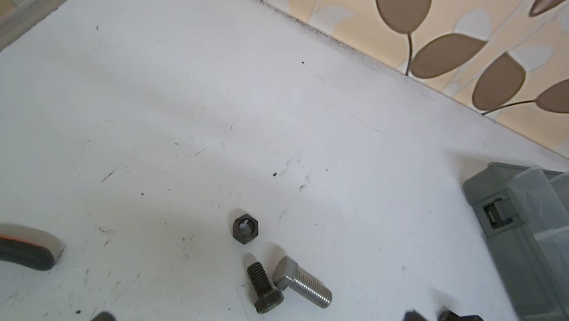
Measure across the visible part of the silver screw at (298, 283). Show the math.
Real size ≈ 5.3 cm
Edge pixels: (276, 266), (326, 306)
Size in pixels = √((326 − 276)² + (306 − 266)²) = 64 px
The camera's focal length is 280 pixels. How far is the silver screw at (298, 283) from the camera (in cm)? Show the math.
Depth = focal length × real size / size in pixels = 280 × 5.3 / 64 = 23.2 cm
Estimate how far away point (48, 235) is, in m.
0.208
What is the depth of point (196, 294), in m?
0.220
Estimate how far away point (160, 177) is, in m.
0.256
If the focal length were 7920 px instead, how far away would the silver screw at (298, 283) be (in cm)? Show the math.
Depth = focal length × real size / size in pixels = 7920 × 5.3 / 64 = 655.9 cm
